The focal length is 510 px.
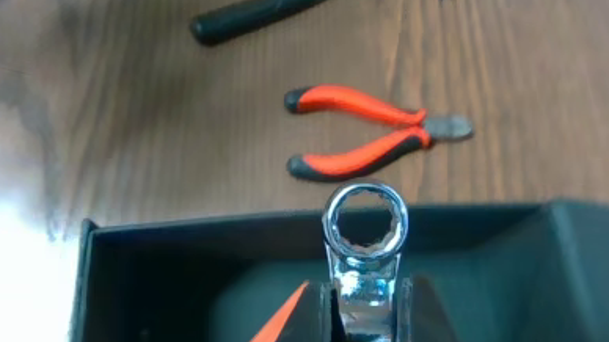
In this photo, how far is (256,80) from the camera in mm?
300

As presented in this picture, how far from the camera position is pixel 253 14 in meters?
0.30

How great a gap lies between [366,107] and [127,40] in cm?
14.6

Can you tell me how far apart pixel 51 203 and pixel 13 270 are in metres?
0.04

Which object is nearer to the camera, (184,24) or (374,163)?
(374,163)

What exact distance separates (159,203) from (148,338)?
0.215ft

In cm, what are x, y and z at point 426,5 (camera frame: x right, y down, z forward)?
(8.2, -11.1, 33.1)

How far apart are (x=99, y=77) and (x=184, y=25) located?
0.191 ft

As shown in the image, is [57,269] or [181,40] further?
[181,40]

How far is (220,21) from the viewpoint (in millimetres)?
299

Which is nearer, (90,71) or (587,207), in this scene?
(587,207)

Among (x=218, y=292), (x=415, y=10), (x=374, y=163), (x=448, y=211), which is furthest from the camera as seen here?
(x=415, y=10)

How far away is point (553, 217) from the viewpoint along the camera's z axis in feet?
0.66

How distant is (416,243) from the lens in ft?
0.80

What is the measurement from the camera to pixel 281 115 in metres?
0.29

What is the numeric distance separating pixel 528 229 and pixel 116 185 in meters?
0.20

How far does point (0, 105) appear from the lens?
28.0 cm

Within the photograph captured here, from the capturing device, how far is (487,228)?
0.23 meters

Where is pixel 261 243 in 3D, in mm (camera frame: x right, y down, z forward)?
(-18, 31, 225)

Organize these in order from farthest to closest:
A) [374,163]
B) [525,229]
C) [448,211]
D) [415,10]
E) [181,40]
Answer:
1. [415,10]
2. [181,40]
3. [374,163]
4. [525,229]
5. [448,211]

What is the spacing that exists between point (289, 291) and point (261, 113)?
10.0 cm

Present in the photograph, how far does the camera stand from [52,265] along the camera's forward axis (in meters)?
0.25

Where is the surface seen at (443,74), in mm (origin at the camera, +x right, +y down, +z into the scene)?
(88, -61, 313)
